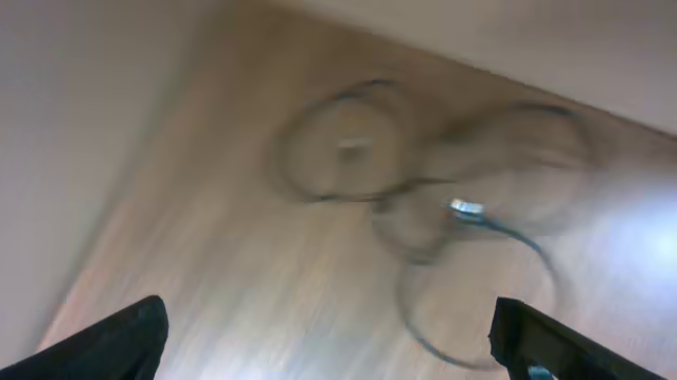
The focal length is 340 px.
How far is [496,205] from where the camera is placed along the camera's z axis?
0.428 metres

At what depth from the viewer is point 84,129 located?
0.489 metres

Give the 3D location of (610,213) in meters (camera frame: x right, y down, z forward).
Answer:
(0.315, 0.027, 0.397)

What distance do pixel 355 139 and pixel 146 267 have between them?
1.254 feet

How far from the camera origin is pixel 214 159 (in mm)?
537

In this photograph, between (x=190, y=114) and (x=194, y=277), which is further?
(x=190, y=114)

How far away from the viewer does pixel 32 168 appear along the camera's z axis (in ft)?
1.479

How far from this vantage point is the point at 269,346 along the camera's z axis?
0.467m

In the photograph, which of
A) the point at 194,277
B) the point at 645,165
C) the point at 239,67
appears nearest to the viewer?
the point at 645,165

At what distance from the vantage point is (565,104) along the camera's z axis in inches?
16.81

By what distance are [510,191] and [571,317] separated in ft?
0.514

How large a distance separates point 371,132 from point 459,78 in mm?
138

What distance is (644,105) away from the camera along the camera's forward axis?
14.29 inches

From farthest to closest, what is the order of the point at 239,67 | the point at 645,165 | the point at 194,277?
1. the point at 239,67
2. the point at 194,277
3. the point at 645,165

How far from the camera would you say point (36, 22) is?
38.9 cm

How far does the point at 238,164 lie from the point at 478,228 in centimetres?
35.1

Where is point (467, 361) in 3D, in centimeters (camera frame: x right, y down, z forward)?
(15.3, 20.4, 40.7)

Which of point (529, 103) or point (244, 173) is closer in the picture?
point (529, 103)

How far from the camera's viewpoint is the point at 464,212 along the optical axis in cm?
43.5

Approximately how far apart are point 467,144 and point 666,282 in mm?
257

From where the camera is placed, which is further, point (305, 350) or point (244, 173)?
point (244, 173)

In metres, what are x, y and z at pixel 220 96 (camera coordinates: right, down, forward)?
(-0.191, -0.151, 0.553)

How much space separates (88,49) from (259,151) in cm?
25.9
